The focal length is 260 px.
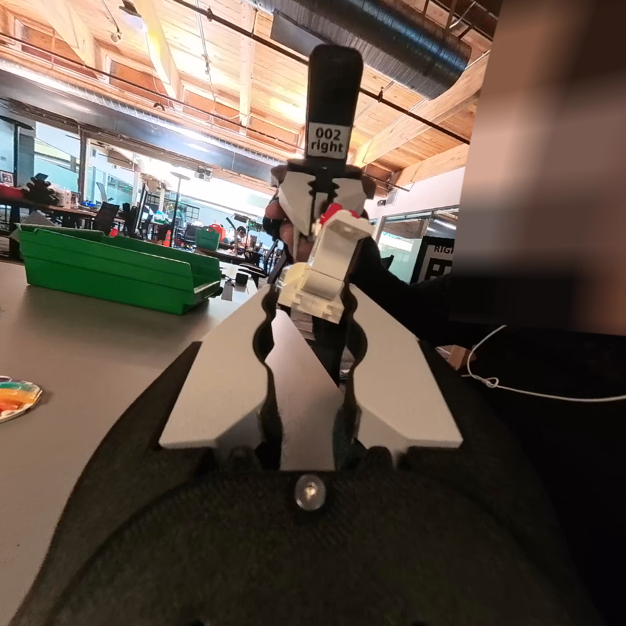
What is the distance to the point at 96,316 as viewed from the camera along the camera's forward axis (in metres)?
0.41

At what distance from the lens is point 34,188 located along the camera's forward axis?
3.19 meters

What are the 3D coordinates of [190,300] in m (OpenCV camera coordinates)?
(-0.229, -0.023, 0.491)

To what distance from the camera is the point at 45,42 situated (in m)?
4.25

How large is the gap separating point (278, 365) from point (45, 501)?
26.9cm

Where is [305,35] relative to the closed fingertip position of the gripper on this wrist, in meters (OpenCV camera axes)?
(-0.062, -2.122, 1.872)

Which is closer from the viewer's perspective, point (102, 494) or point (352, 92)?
point (102, 494)

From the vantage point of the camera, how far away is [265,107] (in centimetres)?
491.1

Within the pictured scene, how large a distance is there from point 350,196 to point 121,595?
199 mm

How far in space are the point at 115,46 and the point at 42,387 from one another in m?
6.58

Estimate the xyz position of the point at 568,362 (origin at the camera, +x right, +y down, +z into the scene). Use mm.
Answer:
(213, 41, 219)

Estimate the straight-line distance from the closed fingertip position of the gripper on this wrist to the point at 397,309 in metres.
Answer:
0.29

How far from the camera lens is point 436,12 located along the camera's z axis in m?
2.41

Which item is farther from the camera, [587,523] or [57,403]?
[57,403]

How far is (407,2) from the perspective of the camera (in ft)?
7.05

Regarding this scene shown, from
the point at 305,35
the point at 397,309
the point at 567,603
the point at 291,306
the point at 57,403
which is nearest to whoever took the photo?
the point at 567,603

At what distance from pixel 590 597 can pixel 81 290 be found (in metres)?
0.69

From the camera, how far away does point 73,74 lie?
4.23 metres

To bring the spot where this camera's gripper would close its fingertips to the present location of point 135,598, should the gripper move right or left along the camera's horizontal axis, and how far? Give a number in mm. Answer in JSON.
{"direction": "left", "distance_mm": 26}

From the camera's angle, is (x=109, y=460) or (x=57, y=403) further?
(x=57, y=403)

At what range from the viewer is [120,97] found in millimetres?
4494

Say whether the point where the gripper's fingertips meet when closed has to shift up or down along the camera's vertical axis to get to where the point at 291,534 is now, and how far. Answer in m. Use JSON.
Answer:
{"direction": "down", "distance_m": 0.053}

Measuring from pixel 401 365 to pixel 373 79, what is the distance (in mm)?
4576

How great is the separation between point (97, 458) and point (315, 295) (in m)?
0.09

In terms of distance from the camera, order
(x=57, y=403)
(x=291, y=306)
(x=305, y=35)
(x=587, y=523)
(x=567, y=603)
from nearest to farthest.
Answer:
(x=567, y=603) < (x=291, y=306) < (x=587, y=523) < (x=57, y=403) < (x=305, y=35)

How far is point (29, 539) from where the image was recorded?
0.13 m

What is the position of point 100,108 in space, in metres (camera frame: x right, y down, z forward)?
(-3.886, -3.743, 4.797)
